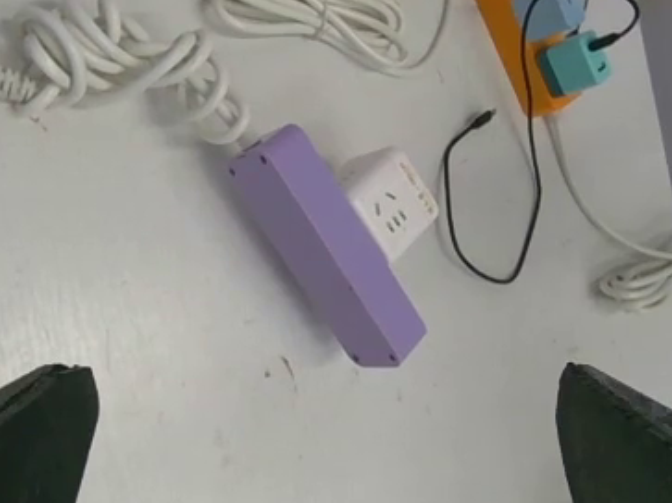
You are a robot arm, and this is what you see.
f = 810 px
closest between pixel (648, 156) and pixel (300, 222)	pixel (300, 222)
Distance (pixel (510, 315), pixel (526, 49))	217mm
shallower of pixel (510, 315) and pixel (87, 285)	pixel (87, 285)
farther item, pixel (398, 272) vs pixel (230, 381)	pixel (398, 272)
